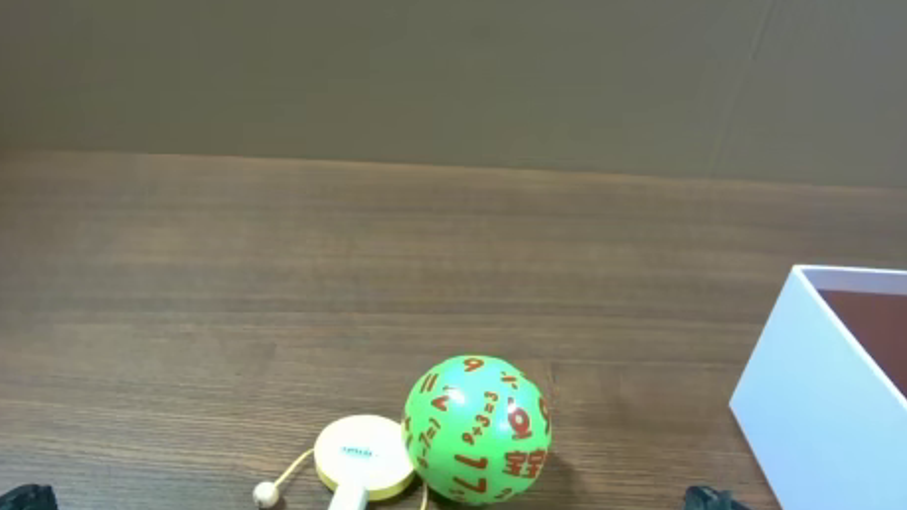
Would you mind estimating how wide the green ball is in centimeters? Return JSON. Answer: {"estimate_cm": 6.3}
